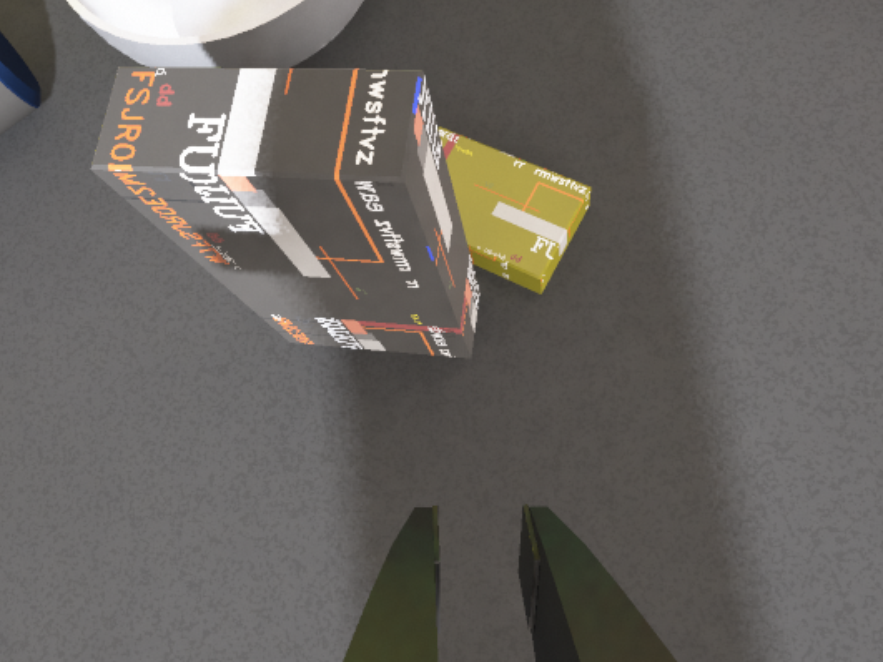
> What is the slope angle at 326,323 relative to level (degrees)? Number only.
90
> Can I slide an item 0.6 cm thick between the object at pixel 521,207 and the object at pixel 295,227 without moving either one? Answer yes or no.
Yes
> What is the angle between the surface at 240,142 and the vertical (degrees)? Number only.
90
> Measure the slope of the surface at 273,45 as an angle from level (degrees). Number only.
82
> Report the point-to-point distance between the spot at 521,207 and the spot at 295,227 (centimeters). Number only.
11.0
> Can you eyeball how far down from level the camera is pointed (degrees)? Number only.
70
